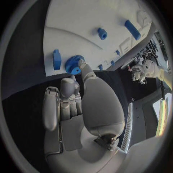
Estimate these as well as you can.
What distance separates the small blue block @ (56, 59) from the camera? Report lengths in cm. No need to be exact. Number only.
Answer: 7
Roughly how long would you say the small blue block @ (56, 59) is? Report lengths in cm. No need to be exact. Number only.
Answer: 3
